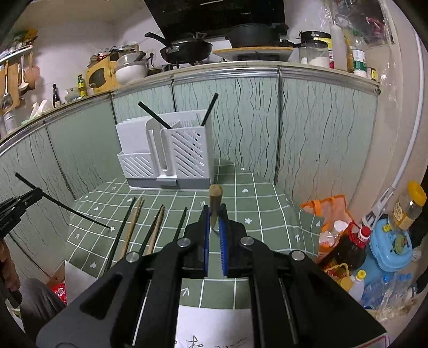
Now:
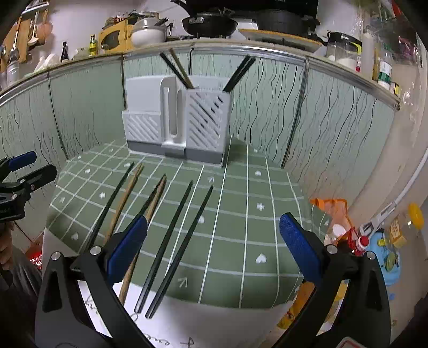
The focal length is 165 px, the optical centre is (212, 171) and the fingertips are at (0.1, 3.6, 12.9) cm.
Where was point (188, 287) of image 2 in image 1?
[189, 295]
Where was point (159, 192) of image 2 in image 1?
[159, 220]
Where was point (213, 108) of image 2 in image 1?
[193, 142]
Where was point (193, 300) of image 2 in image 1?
[195, 305]
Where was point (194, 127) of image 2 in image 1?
[180, 160]
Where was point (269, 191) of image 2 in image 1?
[256, 205]
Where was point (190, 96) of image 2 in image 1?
[171, 134]
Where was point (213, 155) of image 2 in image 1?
[201, 182]
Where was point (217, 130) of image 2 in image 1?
[201, 160]
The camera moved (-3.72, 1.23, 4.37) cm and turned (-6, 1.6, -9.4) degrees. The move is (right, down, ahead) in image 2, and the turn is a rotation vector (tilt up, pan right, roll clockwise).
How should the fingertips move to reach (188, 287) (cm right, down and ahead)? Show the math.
Match in image 1: (189, 295)
Lens distortion: too large to triangulate
Depth ≈ 16.5 cm
Right of the camera ≈ -3.0 cm
Down from the camera ≈ 14.3 cm
From the fingertips = (right, down, depth) − fingertips = (-3.0, 14.3, 16.5) − (0.1, 3.6, 12.9) = (-3.1, 10.7, 3.6) cm
Between the fingers? no
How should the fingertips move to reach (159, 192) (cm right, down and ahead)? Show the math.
Match in image 1: (159, 220)
Lens distortion: too large to triangulate
Depth ≈ 28.1 cm
Right of the camera ≈ -9.5 cm
Down from the camera ≈ 3.8 cm
From the fingertips = (right, down, depth) − fingertips = (-9.5, 3.8, 28.1) − (0.1, 3.6, 12.9) = (-9.6, 0.2, 15.2) cm
Between the fingers? no
